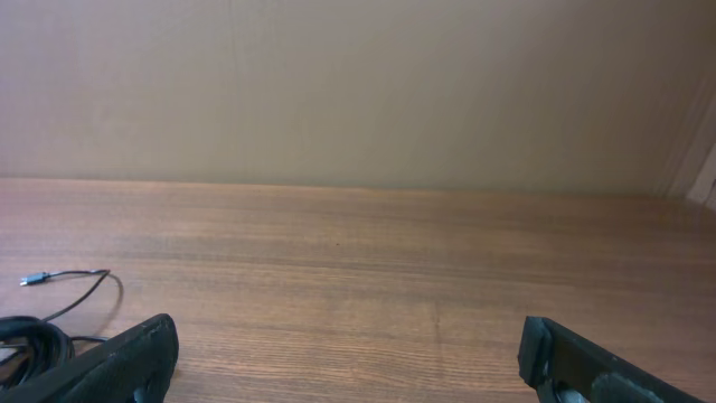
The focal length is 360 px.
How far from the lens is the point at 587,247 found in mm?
468

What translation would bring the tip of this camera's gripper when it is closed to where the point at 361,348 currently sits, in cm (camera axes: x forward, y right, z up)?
(22.4, 0.7, -9.5)

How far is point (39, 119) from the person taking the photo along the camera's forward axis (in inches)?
24.38

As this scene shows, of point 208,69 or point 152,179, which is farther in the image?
point 152,179

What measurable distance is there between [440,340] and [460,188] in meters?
0.364

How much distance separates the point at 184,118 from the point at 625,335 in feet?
2.175

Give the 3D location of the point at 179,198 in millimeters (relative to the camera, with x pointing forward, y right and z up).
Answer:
(586, -283, 3)

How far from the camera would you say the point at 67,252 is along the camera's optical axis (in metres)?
0.445

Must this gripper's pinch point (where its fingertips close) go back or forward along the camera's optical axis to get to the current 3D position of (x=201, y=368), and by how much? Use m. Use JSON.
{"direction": "forward", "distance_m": 0.203}

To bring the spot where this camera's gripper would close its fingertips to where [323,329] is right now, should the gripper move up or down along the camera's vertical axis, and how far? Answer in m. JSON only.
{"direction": "down", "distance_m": 0.085}

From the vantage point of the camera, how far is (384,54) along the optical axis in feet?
1.820

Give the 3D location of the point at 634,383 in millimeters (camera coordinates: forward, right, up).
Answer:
(61, 48, -31)

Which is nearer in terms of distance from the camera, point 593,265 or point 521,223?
point 593,265

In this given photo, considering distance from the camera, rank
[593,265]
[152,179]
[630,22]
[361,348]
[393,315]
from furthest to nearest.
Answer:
[152,179] > [630,22] > [593,265] > [393,315] > [361,348]

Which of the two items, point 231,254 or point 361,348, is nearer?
point 361,348

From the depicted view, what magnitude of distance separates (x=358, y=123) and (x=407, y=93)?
0.093m

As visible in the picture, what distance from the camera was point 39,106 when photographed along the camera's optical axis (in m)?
0.610

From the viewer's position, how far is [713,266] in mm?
433

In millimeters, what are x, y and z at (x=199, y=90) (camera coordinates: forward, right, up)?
(590, -253, 181)

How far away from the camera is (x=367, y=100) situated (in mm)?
586

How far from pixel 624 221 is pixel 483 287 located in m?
0.303

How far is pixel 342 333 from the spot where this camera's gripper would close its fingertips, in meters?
0.257

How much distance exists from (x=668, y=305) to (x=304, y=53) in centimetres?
55.6

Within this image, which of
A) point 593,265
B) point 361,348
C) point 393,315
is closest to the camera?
point 361,348

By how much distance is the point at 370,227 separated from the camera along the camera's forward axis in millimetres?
510

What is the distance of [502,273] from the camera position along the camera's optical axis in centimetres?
41.8

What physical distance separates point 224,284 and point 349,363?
0.561 feet
